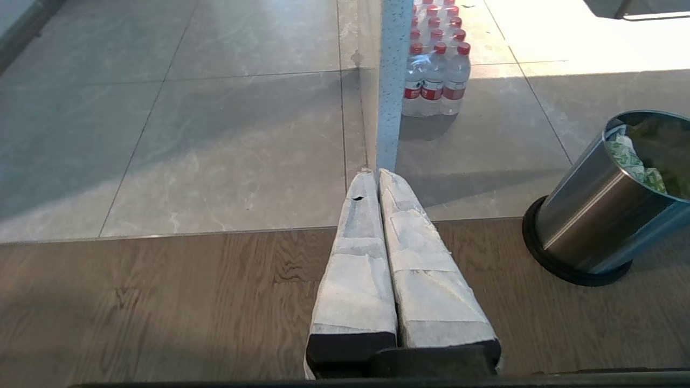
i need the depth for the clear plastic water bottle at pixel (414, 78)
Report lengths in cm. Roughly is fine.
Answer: 96
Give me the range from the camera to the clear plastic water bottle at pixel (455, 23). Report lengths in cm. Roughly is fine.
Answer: 97
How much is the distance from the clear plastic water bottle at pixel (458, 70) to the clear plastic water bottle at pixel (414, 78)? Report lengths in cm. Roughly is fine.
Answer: 12
